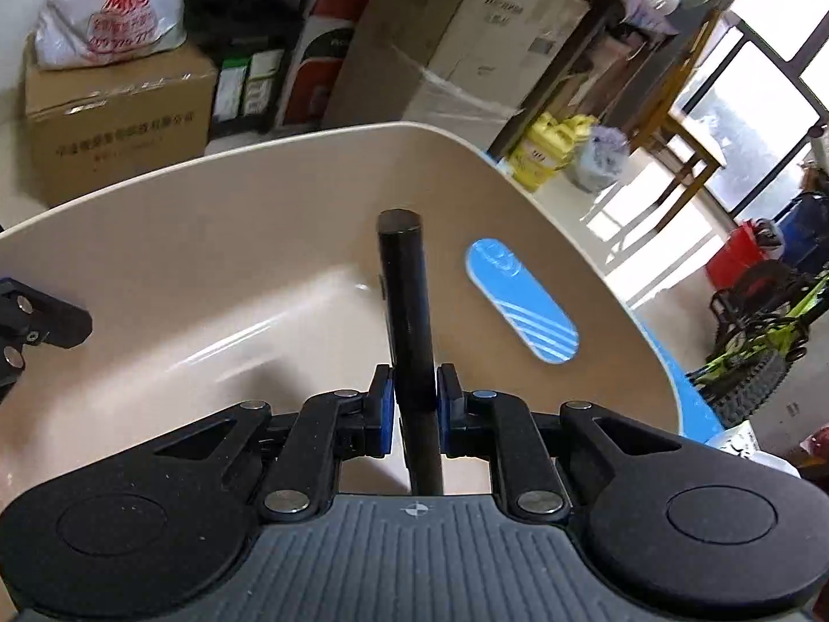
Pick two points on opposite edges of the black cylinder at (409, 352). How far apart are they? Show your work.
True size ~ 1.1 cm
Edges: (391, 354), (432, 350)
Size in pixels = sqrt((432 - 391)**2 + (354 - 350)**2) = 41 px
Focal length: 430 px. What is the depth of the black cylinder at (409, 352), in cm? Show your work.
Depth = focal length * true size / size in pixels = 430 * 1.1 / 41 = 11.5 cm
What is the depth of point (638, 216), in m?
1.719
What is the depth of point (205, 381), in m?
0.204
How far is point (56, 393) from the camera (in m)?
0.146
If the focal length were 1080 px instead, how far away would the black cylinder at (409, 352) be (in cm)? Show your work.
Depth = focal length * true size / size in pixels = 1080 * 1.1 / 41 = 29.0 cm
